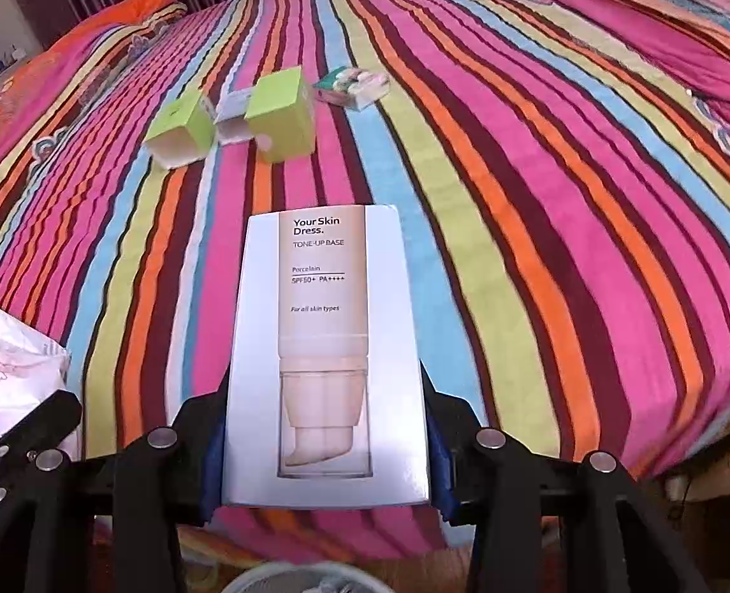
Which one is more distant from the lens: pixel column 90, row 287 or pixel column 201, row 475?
Pixel column 90, row 287 is deeper.
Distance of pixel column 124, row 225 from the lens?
Its depth is about 33.1 centimeters.
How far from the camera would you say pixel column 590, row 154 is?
It's 27.0 centimeters away.
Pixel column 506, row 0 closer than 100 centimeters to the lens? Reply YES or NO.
YES
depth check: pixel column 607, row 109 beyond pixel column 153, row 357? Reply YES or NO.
YES
